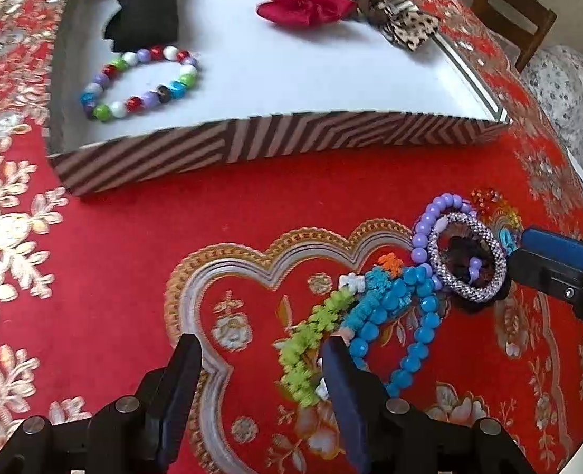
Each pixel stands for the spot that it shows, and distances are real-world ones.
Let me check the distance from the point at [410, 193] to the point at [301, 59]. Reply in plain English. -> Taking depth into account, the point at [410, 193] and the point at [301, 59] are 12.6 cm apart.
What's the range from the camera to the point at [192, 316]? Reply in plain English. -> The distance between the camera and the point at [192, 316] comes out to 13.3 cm.
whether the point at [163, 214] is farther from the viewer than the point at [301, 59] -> no
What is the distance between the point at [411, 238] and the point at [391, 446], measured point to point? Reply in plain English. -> The actual distance between the point at [411, 238] and the point at [391, 446] is close to 13.7 cm.
